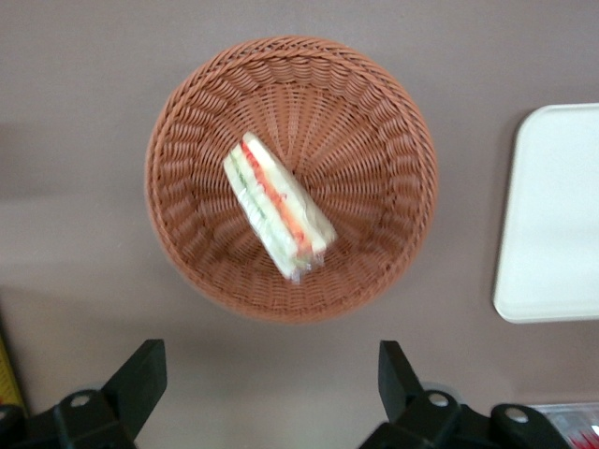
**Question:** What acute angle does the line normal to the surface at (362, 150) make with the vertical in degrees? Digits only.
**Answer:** 4

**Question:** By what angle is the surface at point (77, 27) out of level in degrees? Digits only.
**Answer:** 0

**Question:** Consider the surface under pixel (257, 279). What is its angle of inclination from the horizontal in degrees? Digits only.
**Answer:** 59

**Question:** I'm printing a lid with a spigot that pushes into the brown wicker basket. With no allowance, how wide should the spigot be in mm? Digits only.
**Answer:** 274

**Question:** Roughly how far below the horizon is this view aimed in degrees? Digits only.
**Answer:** 72

